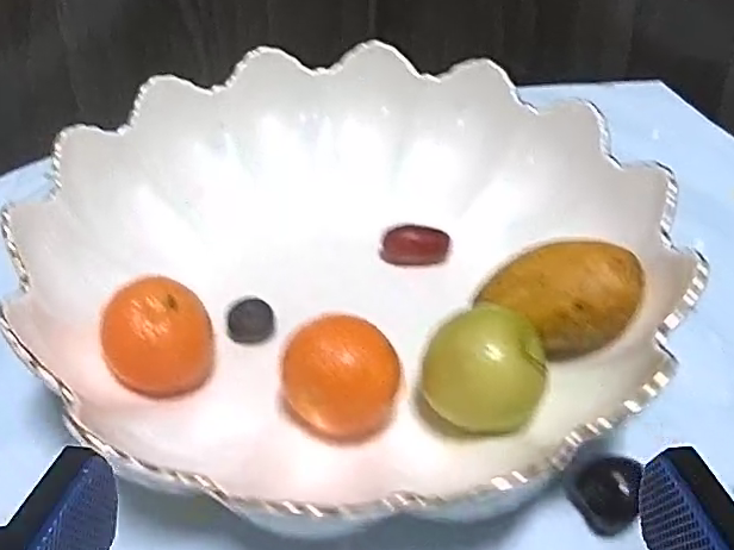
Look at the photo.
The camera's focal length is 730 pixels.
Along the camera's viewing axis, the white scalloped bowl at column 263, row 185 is 15 in out.
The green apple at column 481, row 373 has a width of 2 in.
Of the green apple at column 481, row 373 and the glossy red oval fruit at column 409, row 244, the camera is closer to the green apple.
